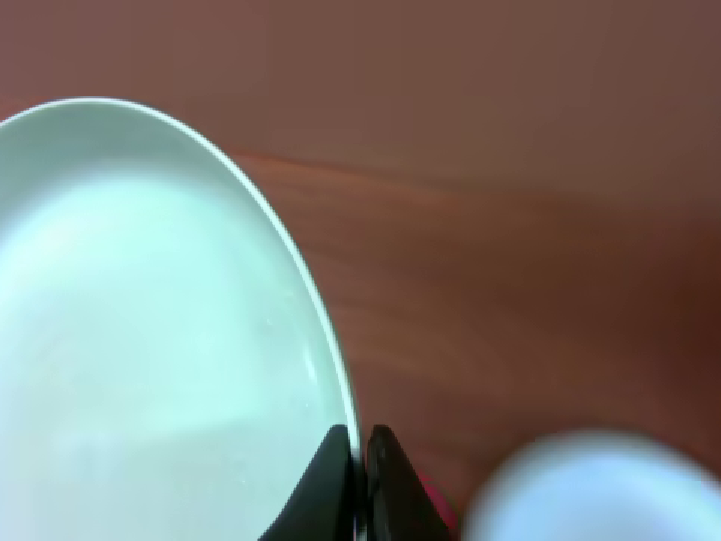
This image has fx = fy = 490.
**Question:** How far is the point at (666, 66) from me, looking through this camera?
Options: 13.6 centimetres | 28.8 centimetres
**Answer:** 28.8 centimetres

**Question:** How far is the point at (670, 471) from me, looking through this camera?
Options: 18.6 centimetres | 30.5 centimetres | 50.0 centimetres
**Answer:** 30.5 centimetres

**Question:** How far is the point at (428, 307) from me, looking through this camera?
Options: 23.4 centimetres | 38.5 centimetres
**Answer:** 38.5 centimetres

